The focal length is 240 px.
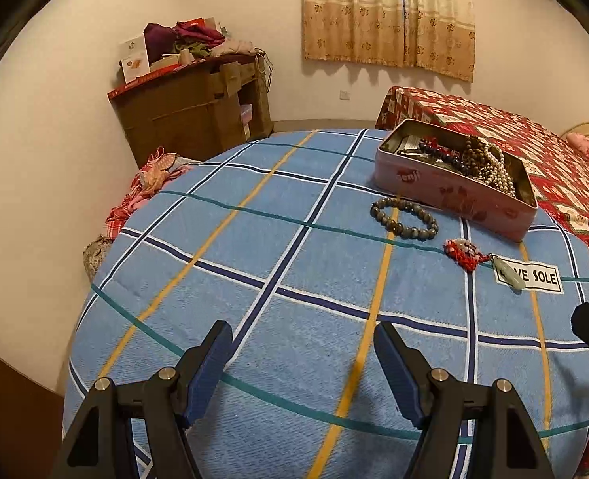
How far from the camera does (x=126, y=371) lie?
0.124 metres

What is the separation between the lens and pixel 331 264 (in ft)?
0.631

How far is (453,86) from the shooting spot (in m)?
1.529

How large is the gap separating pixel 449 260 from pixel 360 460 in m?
0.172

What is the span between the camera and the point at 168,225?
0.789 feet

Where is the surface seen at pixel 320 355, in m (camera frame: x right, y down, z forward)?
(0.016, 0.071, 0.137)

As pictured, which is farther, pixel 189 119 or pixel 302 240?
pixel 189 119

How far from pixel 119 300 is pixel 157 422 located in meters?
0.170

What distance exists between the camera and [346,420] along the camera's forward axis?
10.4cm

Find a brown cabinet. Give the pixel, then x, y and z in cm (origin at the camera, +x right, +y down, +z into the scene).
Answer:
(192, 107), at (-46.8, -61.9, 93.5)

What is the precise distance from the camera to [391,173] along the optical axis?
0.818 ft

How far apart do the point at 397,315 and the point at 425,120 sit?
80.0 centimetres

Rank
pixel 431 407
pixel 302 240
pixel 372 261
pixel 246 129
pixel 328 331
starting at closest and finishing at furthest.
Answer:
pixel 431 407 < pixel 328 331 < pixel 372 261 < pixel 302 240 < pixel 246 129

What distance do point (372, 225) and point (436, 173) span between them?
0.091 meters

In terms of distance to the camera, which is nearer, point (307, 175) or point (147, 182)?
point (307, 175)

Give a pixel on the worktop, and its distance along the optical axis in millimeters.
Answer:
(228, 289), 180 millimeters

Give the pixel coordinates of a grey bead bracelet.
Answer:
(404, 219)

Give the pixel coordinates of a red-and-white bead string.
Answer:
(466, 254)

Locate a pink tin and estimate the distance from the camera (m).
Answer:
[449, 190], 0.214 m

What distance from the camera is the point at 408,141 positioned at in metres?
0.336

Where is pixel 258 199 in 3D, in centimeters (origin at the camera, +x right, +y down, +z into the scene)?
(-4.0, -4.5, 26.5)

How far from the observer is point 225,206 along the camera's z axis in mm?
258
